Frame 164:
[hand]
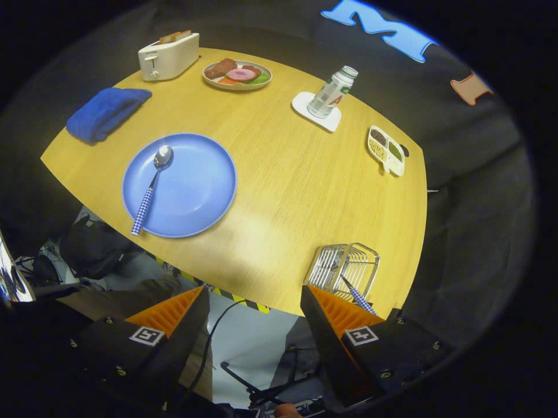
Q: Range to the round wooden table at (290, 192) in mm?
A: Somewhere near 365 millimetres.
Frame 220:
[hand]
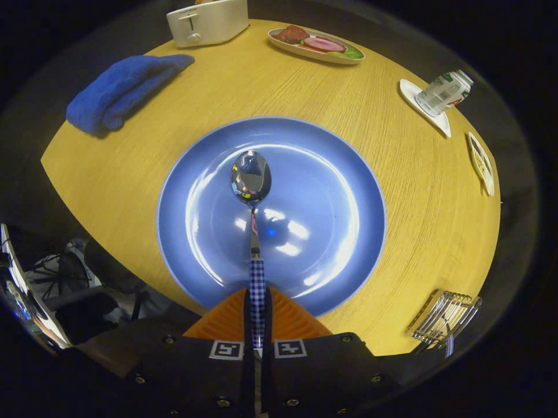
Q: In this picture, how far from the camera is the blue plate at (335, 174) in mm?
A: Maybe 180 millimetres.
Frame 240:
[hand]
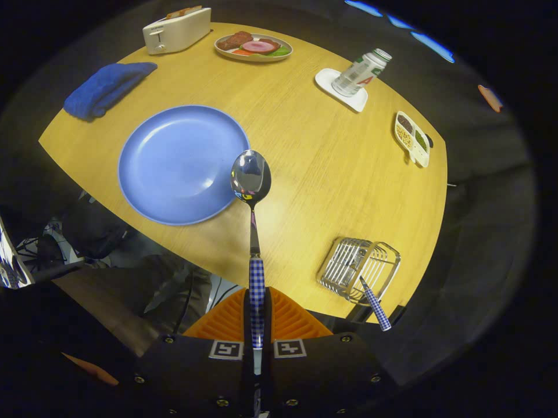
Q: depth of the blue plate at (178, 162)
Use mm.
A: The depth is 256 millimetres.
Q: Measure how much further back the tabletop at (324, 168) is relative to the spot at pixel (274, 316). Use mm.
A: The gap is 230 millimetres.
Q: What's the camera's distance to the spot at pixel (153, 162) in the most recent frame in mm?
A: Maybe 242 millimetres.
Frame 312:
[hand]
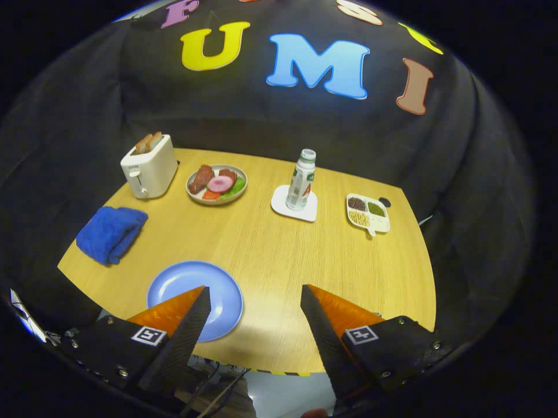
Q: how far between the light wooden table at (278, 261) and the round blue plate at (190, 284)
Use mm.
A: roughly 205 millimetres
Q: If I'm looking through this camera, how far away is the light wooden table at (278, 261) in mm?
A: Maybe 426 millimetres.
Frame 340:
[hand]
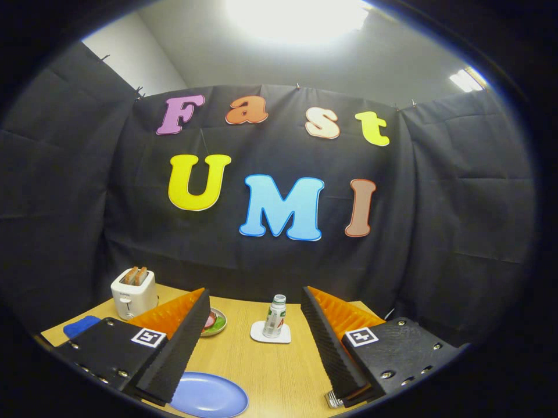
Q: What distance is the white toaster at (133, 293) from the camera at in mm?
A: Its depth is about 382 millimetres.
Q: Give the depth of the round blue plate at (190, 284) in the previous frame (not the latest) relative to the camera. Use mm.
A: Depth: 341 millimetres.
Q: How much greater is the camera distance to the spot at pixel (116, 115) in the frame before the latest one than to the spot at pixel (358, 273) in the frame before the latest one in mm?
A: Approximately 203 millimetres.
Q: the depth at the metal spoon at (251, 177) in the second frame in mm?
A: The camera is 158 millimetres from the metal spoon at (251, 177) in the second frame.
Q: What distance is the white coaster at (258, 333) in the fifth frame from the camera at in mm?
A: Estimated at 507 millimetres.
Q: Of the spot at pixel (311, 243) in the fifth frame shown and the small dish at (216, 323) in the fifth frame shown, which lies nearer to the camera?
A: The small dish at (216, 323) in the fifth frame shown, by the look of it.
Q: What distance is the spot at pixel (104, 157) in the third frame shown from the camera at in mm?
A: Maybe 220 millimetres.
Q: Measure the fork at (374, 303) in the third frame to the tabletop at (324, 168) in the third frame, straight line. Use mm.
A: approx 266 millimetres
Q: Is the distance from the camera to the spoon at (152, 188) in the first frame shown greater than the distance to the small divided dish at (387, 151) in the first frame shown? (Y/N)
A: N
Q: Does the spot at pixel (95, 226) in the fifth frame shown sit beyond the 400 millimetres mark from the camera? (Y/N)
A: Y
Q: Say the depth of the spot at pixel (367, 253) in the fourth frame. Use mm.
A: Somewhere near 466 millimetres.
